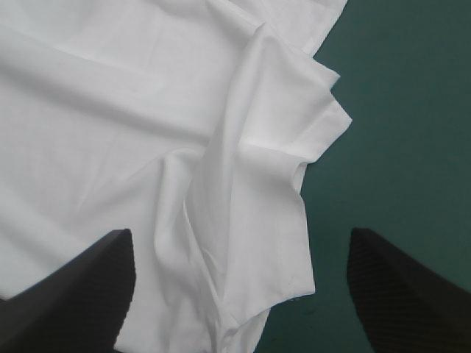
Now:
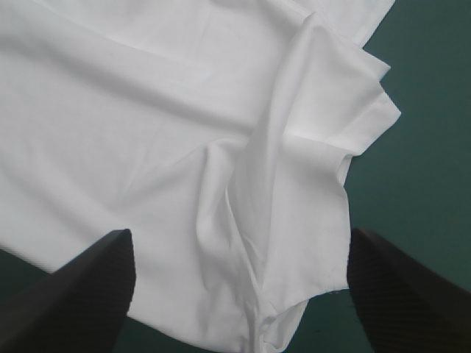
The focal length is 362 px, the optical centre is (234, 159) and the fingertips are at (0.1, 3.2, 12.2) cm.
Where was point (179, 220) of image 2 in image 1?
[136, 234]
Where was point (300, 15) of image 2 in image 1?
[252, 25]
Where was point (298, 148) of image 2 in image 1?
[255, 157]
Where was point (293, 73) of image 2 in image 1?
[246, 83]
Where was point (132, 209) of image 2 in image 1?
[86, 226]
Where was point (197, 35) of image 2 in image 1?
[150, 45]
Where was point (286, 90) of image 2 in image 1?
[240, 101]
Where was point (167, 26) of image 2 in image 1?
[119, 36]
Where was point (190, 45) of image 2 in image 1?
[143, 54]
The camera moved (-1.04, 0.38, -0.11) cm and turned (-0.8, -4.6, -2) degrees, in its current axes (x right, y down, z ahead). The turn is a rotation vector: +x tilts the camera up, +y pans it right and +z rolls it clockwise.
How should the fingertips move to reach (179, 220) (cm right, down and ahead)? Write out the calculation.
Match in image 1: (136, 234)
Lens distortion: small, but the parallax is too slight for a reliable depth
Depth by eye ≈ 28.8 cm
Right of the camera = (x - centre x) * depth / focal length = (179 - 234) * 28.8 / 362 = -4.4 cm
Down from the camera = (y - centre y) * depth / focal length = (220 - 159) * 28.8 / 362 = 4.9 cm
Offset = (right, down, depth) - fingertips = (-4.4, 4.9, 28.8) - (0.1, 3.2, 12.2) = (-4.5, 1.7, 16.6) cm
Between the fingers? no
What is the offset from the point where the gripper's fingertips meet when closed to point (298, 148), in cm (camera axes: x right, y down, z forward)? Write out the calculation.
Match in image 1: (255, 157)
Lens distortion: small
With the camera's turn undone = (255, 157) rotated by (0.8, 4.6, 2) degrees = (285, 153)
Shift in x = 285 - 298 = -13 px
Pixels from centre = 285 - 234 = 51 px
Depth = (focal length * move right - pixels from centre * move ahead) / shift = (362 * (-1.04) - 51 * (-0.11)) / (-13) = (-376.48 - (-5.61)) / (-13) = -370.87 / (-13) = 28.5 cm
Right of the camera = (x - centre x) * depth / focal length = (298 - 234) * 28.5 / 362 = 5.0 cm
Down from the camera = (y - centre y) * depth / focal length = (148 - 159) * 28.5 / 362 = -0.9 cm
Offset = (right, down, depth) - fingertips = (5.0, -0.9, 28.5) - (0.1, 3.2, 12.2) = (4.9, -4.1, 16.3) cm
Between the fingers? no
